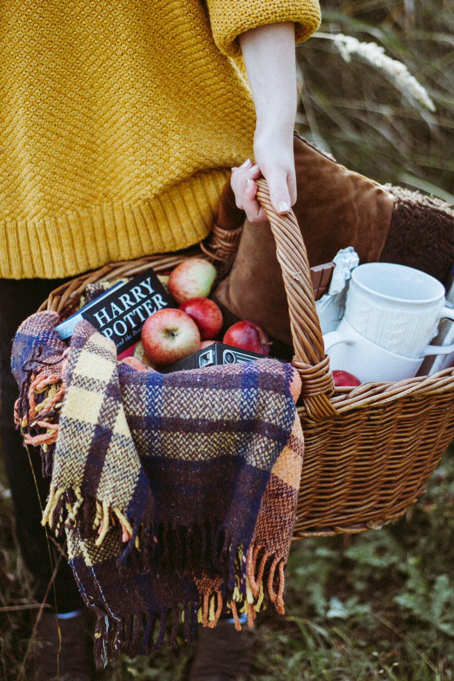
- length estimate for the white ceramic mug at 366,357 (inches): 4.7
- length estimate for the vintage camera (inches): 4.8
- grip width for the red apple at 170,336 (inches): 2.9
